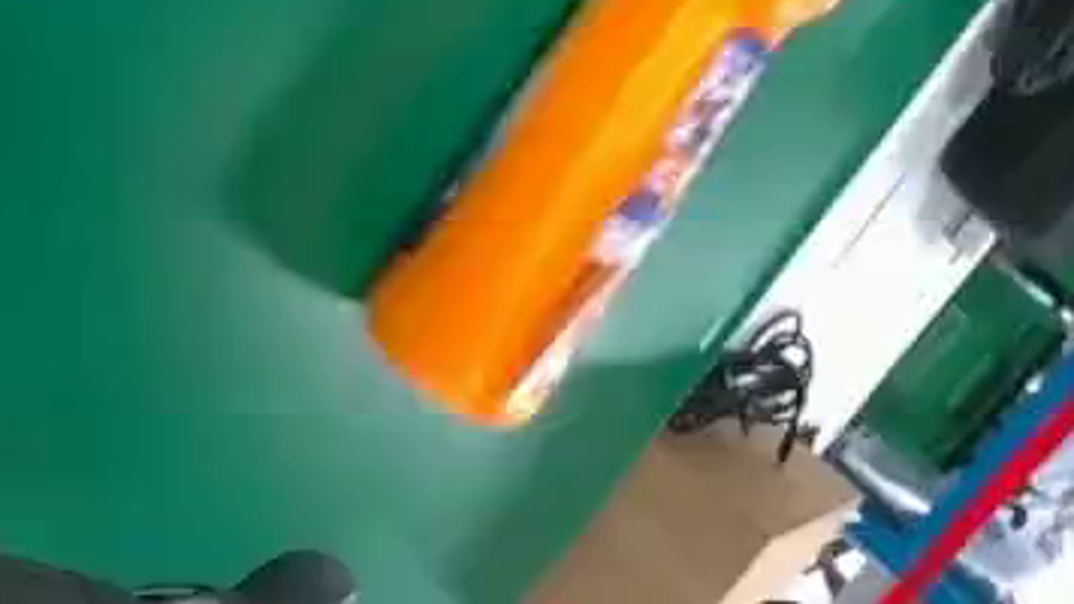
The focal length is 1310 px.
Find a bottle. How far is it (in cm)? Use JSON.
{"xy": [484, 309], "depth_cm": 47.4}
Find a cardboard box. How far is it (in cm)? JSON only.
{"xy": [707, 536], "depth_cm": 84.6}
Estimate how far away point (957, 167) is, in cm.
94.8
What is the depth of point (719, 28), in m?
0.45
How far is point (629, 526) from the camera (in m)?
0.86
